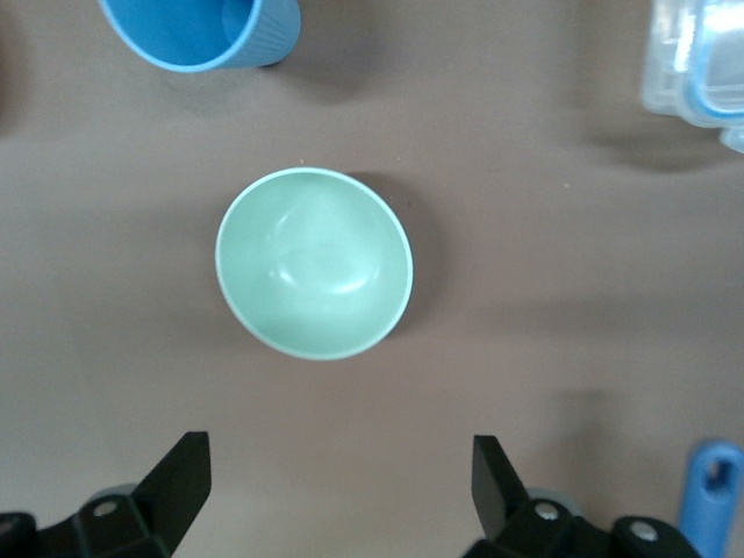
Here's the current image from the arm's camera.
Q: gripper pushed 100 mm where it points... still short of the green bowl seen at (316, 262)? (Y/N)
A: Y
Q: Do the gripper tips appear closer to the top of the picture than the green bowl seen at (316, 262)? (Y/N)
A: N
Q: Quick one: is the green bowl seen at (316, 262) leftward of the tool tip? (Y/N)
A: Y
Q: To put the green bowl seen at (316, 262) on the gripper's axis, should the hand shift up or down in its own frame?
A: up
